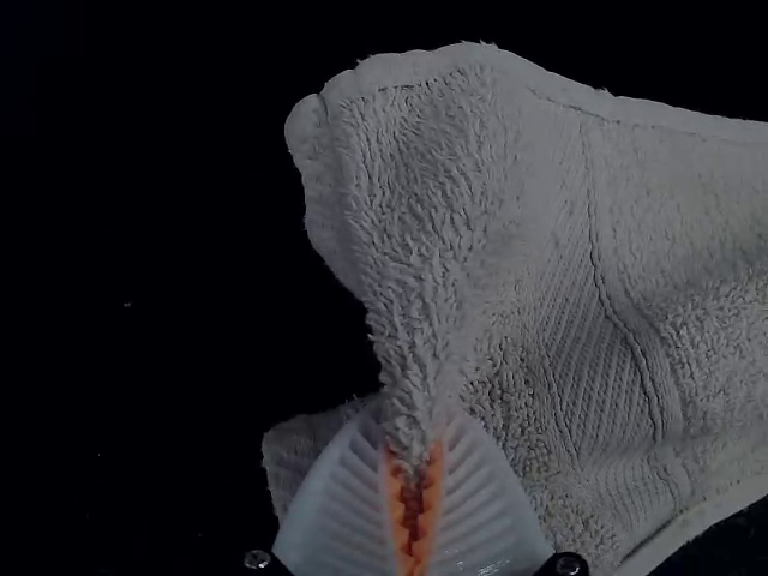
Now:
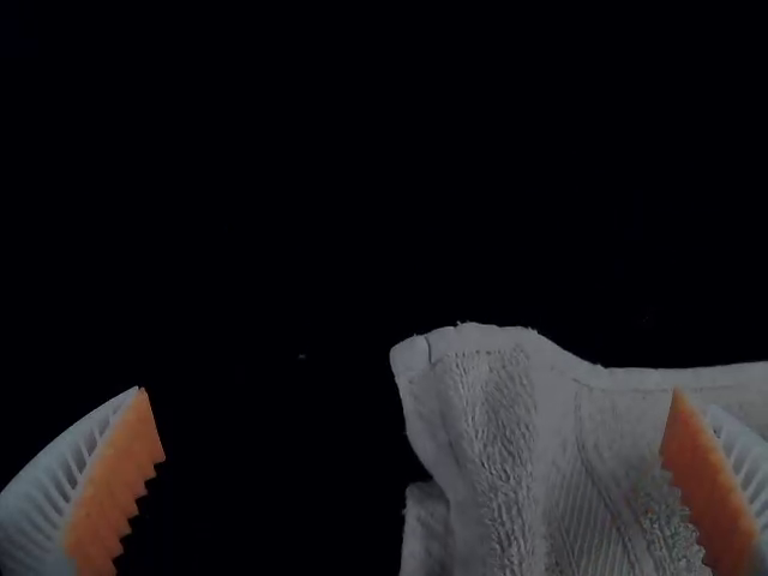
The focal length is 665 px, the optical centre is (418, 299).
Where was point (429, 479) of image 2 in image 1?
[309, 414]
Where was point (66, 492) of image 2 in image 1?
on the gripper
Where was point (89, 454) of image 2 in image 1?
on the gripper
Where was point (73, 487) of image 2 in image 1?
on the gripper
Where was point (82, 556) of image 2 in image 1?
on the gripper
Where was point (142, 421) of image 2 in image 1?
on the gripper
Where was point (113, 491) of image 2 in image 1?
on the gripper
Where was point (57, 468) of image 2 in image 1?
on the gripper
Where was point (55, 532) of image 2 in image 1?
on the gripper
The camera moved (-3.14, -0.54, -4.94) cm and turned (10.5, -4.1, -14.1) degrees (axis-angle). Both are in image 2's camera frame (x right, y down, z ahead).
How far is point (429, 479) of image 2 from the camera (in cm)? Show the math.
Match in image 1: (309, 414)
Lens distortion: small
With the camera's turn undone = (309, 414) rotated by (-10.5, 4.1, 14.1) degrees = (312, 516)
Disparity in x = 312 − 429 = -117 px
Pixels from centre = 312 − 418 = -106 px
Depth = (focal length × move right − pixels from centre × move ahead) ÷ disparity = (665 × (-3.14) − (-106) × (-4.94)) ÷ (-117) = (-2088.1 − 523.64) ÷ (-117) = -2611.74 ÷ (-117) = 22.3 cm
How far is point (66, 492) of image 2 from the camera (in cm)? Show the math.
Match in image 1: it moves with the camera, so can't triangulate
Estimated depth ≈ 8.8 cm
